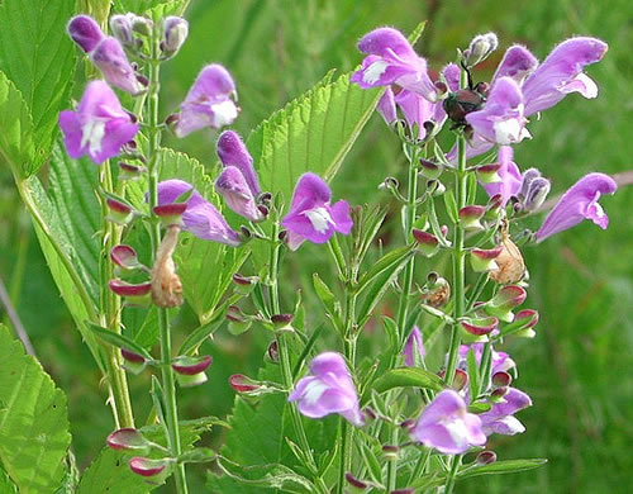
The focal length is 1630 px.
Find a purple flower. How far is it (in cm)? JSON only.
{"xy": [564, 74], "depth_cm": 43.8}
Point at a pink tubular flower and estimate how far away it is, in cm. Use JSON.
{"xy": [96, 124], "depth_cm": 36.5}
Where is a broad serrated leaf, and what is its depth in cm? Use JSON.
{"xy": [191, 250], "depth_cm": 43.4}
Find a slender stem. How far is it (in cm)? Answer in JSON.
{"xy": [458, 255], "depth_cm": 40.2}
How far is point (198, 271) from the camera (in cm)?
43.1
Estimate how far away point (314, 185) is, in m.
0.400
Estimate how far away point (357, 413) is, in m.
0.385
